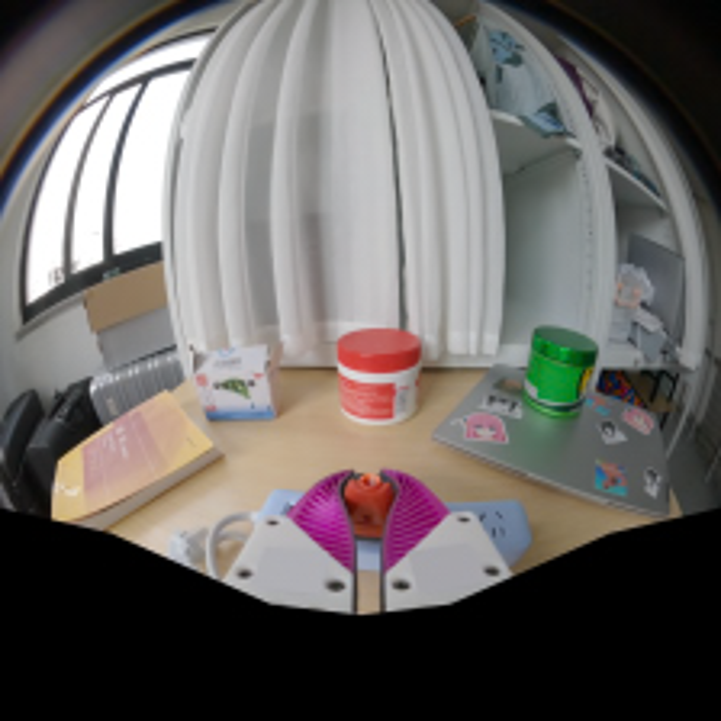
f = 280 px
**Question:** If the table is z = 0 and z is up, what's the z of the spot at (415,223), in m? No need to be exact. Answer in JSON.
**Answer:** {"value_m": 0.22}

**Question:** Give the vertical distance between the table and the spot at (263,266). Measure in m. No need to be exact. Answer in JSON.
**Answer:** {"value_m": 0.18}

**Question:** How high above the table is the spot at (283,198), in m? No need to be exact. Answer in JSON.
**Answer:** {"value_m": 0.27}

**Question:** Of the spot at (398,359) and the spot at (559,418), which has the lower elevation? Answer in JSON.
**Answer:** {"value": "spot at (559,418)"}

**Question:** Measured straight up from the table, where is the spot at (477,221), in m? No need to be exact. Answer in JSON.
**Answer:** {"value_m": 0.23}

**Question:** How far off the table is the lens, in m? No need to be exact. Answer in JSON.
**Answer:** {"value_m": 0.19}

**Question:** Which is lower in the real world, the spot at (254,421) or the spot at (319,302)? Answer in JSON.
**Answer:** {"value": "spot at (254,421)"}

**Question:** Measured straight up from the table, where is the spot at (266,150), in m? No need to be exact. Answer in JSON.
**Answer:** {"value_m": 0.36}

